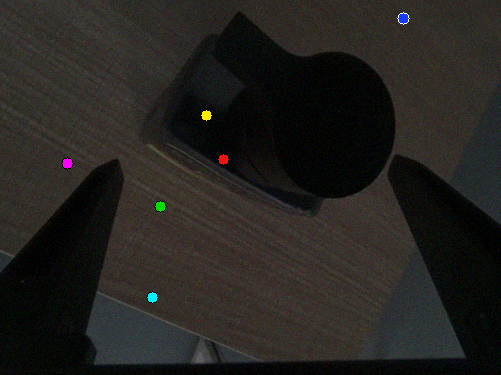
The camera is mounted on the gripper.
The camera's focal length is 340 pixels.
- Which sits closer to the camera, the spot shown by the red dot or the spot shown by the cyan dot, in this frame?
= spot shown by the red dot
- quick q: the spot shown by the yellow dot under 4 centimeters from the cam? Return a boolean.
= False
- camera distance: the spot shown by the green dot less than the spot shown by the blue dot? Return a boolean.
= True
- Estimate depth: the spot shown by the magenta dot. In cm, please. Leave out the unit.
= 17.5
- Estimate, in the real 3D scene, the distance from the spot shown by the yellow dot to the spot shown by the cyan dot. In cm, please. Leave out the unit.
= 14.2
